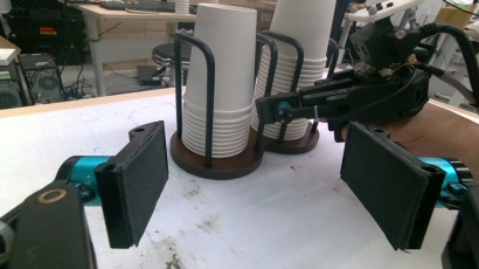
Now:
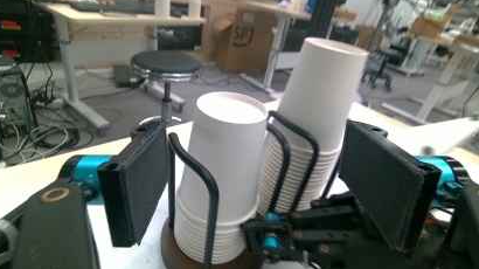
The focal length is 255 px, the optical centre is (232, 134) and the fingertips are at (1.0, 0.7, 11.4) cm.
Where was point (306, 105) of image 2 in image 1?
[292, 15]
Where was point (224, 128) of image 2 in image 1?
[221, 15]
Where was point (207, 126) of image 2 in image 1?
[207, 16]
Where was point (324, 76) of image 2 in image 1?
out of view
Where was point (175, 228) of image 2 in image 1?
[183, 133]
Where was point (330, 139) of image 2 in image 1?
[314, 47]
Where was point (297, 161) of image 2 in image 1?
[285, 70]
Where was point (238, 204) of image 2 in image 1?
[237, 88]
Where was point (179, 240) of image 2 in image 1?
[185, 140]
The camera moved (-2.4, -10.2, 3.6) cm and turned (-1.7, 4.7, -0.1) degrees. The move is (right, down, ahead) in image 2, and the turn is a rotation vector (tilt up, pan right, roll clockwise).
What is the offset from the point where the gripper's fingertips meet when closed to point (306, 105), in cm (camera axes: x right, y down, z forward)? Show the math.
Same point in image 1: (292, 15)
Lens distortion: small
Without the rotation = (292, 15) rotated by (1.7, -4.7, 0.1) degrees = (271, 8)
Shift in y = 8 − 105 = -97 px
Pixels from centre = 8 − 134 = -126 px
Depth = (focal length × move down − pixels from centre × move ahead) ÷ shift = (255 × (-10.2) − (-126) × 3.6) ÷ (-97) = (-2601 − (-453.6)) ÷ (-97) = -2147.4 ÷ (-97) = 22.1 cm
Right of the camera = (x − centre x) × depth ÷ focal length = (306 − 232) × 22.1 ÷ 255 = 6.4 cm
Down from the camera = (y − centre y) × depth ÷ focal length = (105 − 134) × 22.1 ÷ 255 = -2.5 cm
Offset = (right, down, depth) − fingertips = (6.4, -2.5, 22.1) − (1.0, 0.7, 11.4) = (5.4, -3.2, 10.7) cm
Is that point where the fingertips would close? no
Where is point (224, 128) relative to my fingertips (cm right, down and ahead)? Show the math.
Same point in image 1: (221, 15)
Lens distortion: small
Without the rotation = (221, 15) rotated by (1.7, -4.7, 0.1) degrees = (200, 5)
Shift in y = 5 − 128 = -123 px
Pixels from centre = 5 − 134 = -129 px
Depth = (focal length × move down − pixels from centre × move ahead) ÷ shift = (255 × (-10.2) − (-129) × 3.6) ÷ (-123) = (-2601 − (-464.4)) ÷ (-123) = -2136.6 ÷ (-123) = 17.4 cm
Right of the camera = (x − centre x) × depth ÷ focal length = (224 − 232) × 17.4 ÷ 255 = -0.5 cm
Down from the camera = (y − centre y) × depth ÷ focal length = (128 − 134) × 17.4 ÷ 255 = -0.4 cm
Offset = (right, down, depth) − fingertips = (-0.5, -0.4, 17.4) − (1.0, 0.7, 11.4) = (-1.5, -1.1, 6.0) cm
Is that point where the fingertips would close? no
